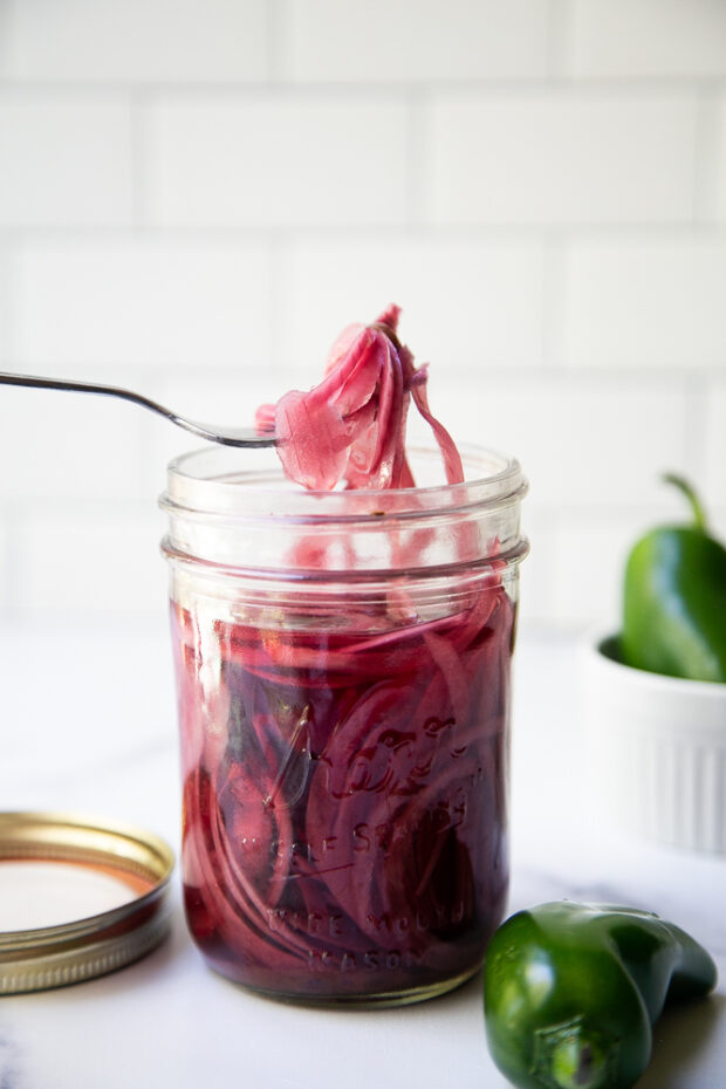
closest to lens, the mason jar rim or point (109, 781): mason jar rim
nearest to cam (point (583, 822)|the glass mason jar): glass mason jar
point (697, 891) vs point (341, 554) farther: point (697, 891)
the glass mason jar seen at (344, 719) / point (583, 822) distance (cm): 18
